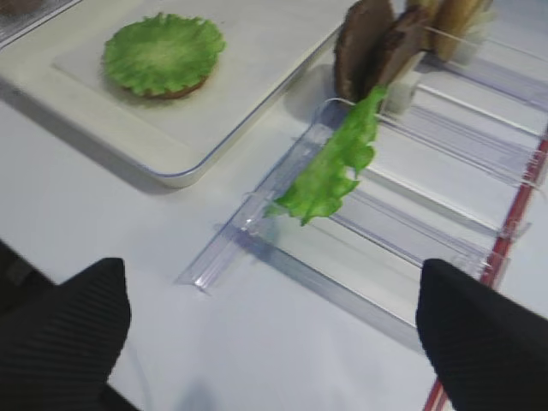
how far to strafe and how far to raise or lower to aim at the ruffled green lettuce at (164, 53)
A rough figure will do.
left 11cm, up 4cm
How far ahead of the fingertips is the ruffled green lettuce at (164, 53), measured along the gripper's pointing direction? A rough figure will do.
approximately 32cm
